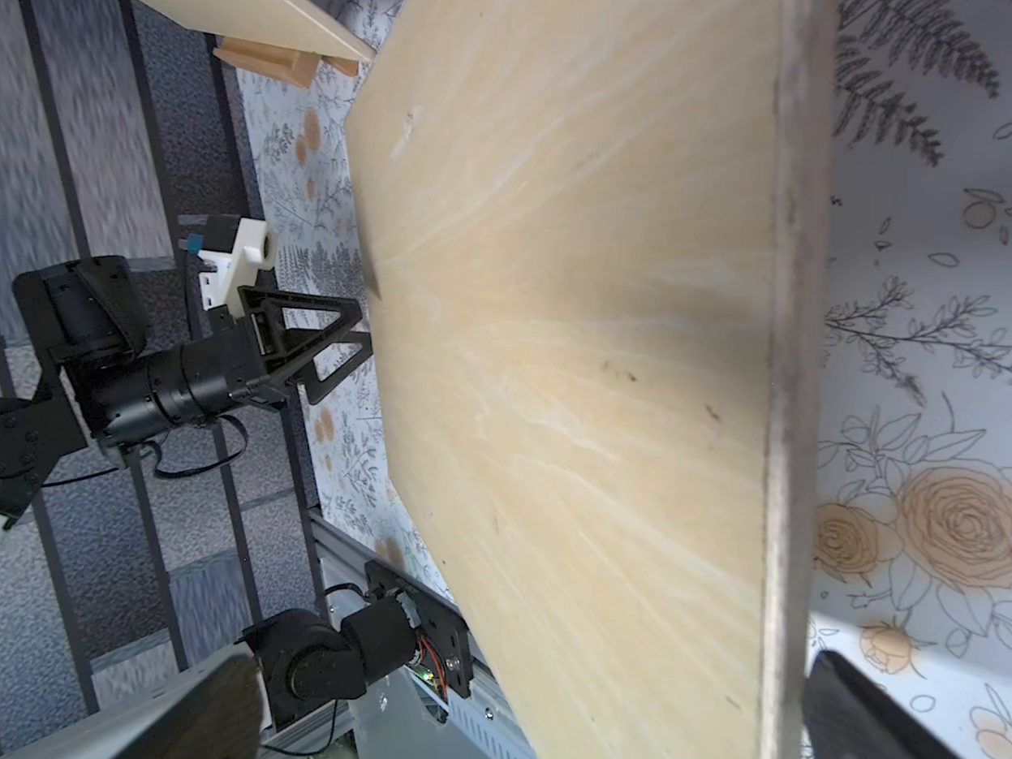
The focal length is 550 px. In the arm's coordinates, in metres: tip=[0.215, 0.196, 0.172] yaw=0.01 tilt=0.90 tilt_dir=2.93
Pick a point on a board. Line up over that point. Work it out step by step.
Board: pixel (592, 117)
Spot straight below the gripper: (657, 598)
Gap right in the image ≈ -0.027 m
Gap up in the image ≈ 0.090 m
Image right, in the arm's axes = (cos(yaw), sin(yaw)) = (cos(0.01), sin(0.01)) = (1.000, 0.010)
Image up, in the arm's axes = (-sin(yaw), cos(yaw)) = (-0.010, 1.000)
Move = gap right · image right + gap up · image up = -0.027 · (1.000, 0.010) + 0.090 · (-0.010, 1.000) = (-0.028, 0.090) m
Target = tip + move = (0.215, 0.196) + (-0.028, 0.090) = (0.187, 0.286) m
Length of the move = √((-0.028)² + 0.090²) = 0.094 m
Lined up already (within 0.02 m)? 0.094 ≥ 0.02, so no
